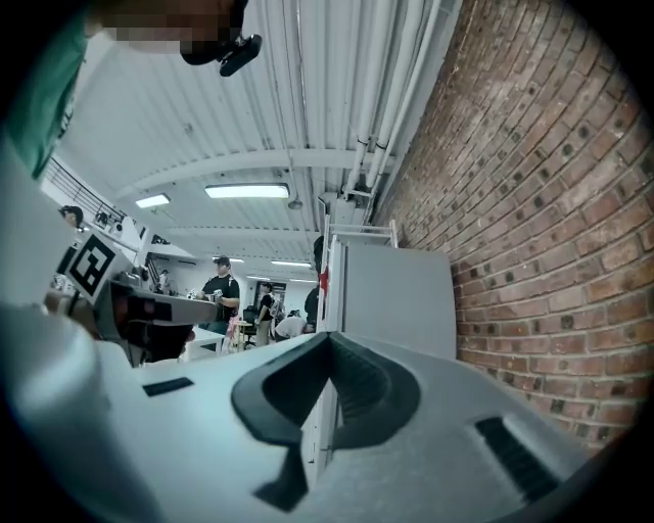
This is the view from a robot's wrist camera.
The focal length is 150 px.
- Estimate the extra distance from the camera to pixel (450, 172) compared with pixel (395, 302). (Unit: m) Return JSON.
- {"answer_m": 0.10}
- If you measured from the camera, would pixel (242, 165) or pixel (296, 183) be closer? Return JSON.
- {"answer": "pixel (242, 165)"}
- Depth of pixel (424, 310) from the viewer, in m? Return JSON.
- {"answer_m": 0.53}
